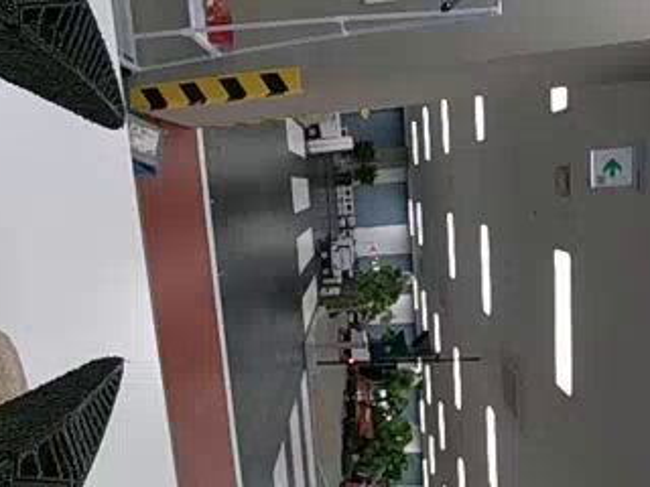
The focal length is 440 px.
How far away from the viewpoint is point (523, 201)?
4.666 meters

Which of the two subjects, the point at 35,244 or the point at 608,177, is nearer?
the point at 35,244

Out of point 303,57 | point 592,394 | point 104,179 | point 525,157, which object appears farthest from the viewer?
point 525,157

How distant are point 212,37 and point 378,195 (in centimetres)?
1031.5

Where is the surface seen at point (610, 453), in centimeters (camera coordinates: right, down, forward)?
(202.4, 149.7, 322.2)

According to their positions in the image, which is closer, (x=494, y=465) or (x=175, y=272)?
(x=175, y=272)

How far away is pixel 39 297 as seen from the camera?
0.983ft

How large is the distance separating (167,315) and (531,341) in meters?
3.860

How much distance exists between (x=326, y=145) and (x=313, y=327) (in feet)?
12.125

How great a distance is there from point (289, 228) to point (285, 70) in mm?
4212

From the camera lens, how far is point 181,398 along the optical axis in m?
2.429

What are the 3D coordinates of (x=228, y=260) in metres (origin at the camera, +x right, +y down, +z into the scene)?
(-0.760, 0.135, 3.414)

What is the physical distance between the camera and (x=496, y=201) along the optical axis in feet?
18.396

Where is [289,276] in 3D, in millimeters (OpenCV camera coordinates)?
(-477, 441, 5796)

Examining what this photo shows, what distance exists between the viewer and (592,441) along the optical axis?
136.76 inches

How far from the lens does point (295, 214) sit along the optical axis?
21.787 feet

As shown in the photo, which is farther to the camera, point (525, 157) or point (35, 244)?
point (525, 157)

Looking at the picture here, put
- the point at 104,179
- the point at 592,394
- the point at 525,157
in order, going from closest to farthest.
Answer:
the point at 104,179
the point at 592,394
the point at 525,157

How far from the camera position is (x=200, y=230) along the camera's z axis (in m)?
2.854

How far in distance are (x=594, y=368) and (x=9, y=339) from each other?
3.940 meters

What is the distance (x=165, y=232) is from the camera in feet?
7.733

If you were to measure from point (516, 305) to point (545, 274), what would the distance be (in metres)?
0.908

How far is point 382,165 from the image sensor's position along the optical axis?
11741 mm
